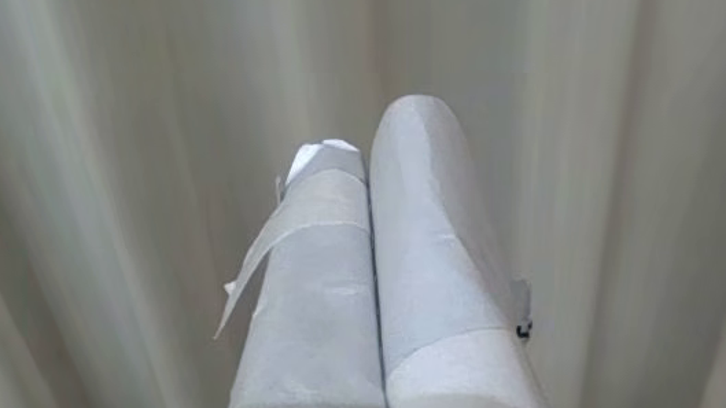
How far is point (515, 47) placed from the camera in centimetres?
56.7

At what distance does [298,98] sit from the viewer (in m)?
0.579

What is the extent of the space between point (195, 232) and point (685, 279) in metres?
0.381

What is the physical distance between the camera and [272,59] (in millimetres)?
571

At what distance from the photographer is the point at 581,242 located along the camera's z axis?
627 millimetres

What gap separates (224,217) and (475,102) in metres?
0.207

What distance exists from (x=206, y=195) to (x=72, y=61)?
13.8cm

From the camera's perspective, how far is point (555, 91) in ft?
1.869

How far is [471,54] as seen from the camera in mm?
580

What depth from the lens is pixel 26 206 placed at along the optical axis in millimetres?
688

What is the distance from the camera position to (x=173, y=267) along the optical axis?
2.230ft

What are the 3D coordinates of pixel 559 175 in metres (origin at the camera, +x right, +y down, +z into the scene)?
(0.129, -0.019, 0.602)

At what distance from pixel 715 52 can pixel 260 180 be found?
316 millimetres

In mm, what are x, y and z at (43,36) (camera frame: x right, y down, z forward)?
(-216, -113, 580)

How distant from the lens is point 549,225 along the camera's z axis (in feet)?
2.071

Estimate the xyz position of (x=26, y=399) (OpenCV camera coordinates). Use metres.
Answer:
(-0.309, 0.179, 0.784)
